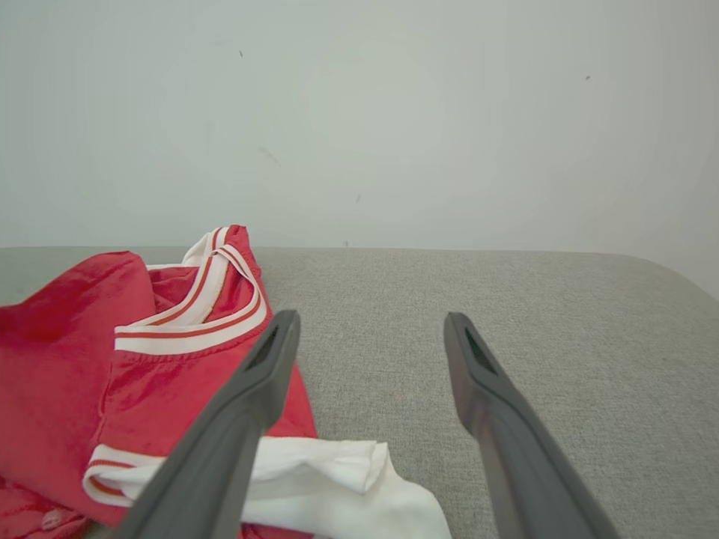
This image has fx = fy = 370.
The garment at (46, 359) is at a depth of 23.1 cm.
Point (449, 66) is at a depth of 56.6 cm.
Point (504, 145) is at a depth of 61.0 cm.
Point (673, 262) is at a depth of 66.7 cm.
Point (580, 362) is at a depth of 25.7 cm.
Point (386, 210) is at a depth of 69.0 cm.
